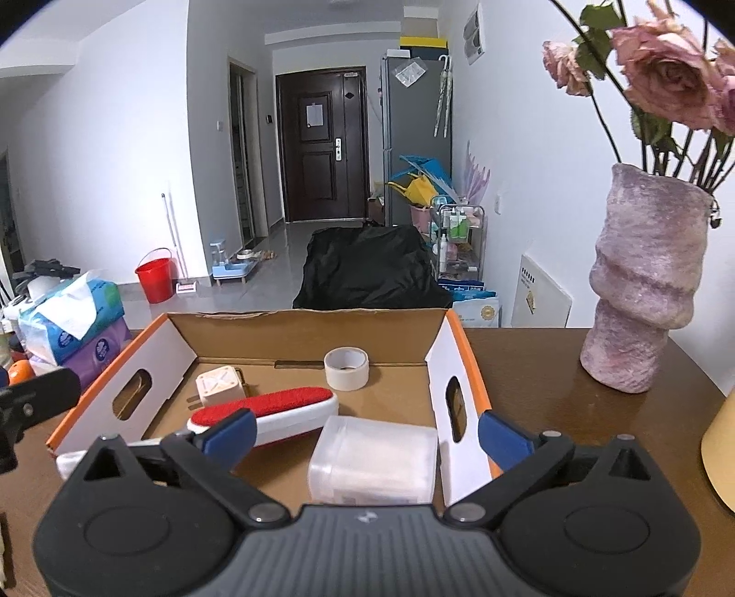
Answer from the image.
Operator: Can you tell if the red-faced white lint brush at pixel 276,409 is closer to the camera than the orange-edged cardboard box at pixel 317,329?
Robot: yep
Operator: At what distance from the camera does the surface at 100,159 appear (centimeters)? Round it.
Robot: It's roughly 197 cm from the lens.
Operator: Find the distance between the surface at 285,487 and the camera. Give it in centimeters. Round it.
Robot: It's 25 cm away.
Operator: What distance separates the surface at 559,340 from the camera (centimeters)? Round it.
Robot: Somewhere near 41 cm.
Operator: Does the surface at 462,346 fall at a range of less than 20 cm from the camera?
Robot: nope
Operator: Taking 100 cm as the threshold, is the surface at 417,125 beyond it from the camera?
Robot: yep
